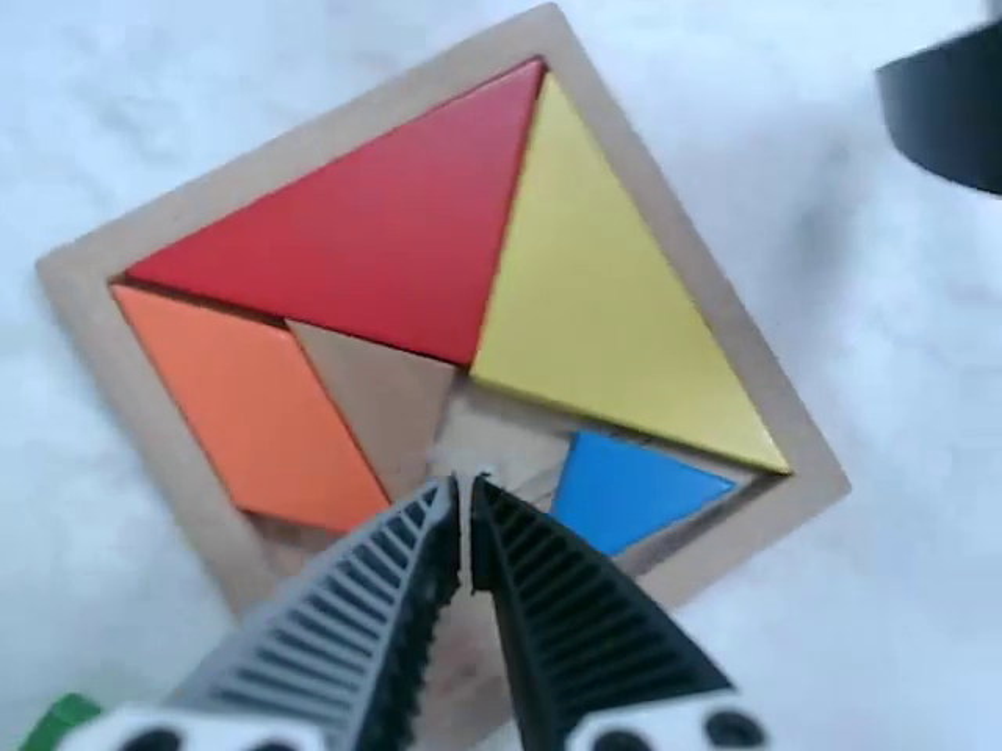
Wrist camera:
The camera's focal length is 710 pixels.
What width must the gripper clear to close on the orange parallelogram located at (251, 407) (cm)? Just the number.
2.6
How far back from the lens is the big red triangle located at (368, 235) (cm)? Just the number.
14.3
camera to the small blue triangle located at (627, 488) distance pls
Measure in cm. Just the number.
14.5
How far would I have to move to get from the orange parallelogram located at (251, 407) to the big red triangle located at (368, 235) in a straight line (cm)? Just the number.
4.1
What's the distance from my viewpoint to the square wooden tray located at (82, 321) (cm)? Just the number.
13.8
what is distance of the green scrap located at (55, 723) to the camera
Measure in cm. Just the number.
12.6
